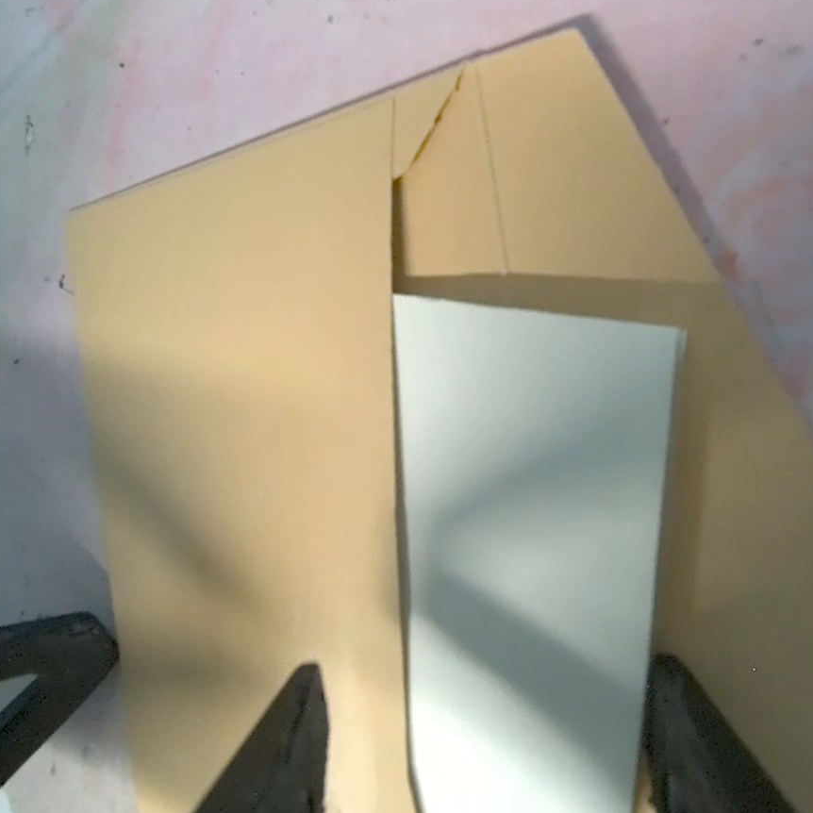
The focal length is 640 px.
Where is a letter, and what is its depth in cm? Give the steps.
Pixel: (535, 522)
Edge pixels: (406, 580), (655, 607)
Size in pixels = √((655 - 406)² + (607 - 580)²) = 250 px
Physical size ≈ 4.3 cm
Distance from the camera = focal length × physical size / size in pixels = 640 × 4.3 / 250 = 11.0 cm
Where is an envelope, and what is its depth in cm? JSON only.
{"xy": [242, 375], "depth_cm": 13.0}
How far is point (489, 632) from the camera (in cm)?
10.6
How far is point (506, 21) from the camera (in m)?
0.104
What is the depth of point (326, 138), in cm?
11.9
